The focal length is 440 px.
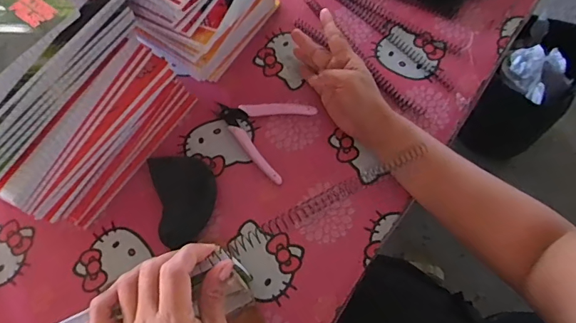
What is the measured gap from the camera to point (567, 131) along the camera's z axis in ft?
4.54

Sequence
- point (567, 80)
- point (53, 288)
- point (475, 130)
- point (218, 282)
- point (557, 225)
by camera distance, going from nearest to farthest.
1. point (218, 282)
2. point (557, 225)
3. point (53, 288)
4. point (567, 80)
5. point (475, 130)

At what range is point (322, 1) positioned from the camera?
585 millimetres

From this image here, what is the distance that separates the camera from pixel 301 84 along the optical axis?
539mm

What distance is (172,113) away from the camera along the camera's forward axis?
53.4 cm

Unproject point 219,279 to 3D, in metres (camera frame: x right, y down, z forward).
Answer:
(-0.047, 0.082, 0.304)

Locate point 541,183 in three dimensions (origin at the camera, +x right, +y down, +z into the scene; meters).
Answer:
(0.808, 0.069, 1.392)

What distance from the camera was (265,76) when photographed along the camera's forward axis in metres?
0.55

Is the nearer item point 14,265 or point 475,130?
point 14,265

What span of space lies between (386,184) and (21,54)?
1.186ft

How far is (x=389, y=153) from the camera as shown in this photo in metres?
0.47

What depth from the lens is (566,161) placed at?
1307 mm

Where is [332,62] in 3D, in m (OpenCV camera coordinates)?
(0.051, -0.114, 0.500)

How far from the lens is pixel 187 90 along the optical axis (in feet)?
1.75

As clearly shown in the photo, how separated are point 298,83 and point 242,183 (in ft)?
0.47

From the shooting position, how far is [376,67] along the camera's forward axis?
0.54m

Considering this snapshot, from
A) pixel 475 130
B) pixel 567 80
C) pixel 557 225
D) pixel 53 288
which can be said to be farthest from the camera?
pixel 475 130

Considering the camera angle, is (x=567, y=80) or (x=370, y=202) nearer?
(x=370, y=202)

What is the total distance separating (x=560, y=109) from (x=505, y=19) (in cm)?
77.7

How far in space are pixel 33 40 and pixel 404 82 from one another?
0.40m

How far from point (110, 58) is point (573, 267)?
1.495 feet

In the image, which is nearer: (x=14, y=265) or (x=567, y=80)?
(x=14, y=265)

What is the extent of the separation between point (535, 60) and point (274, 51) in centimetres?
87.8
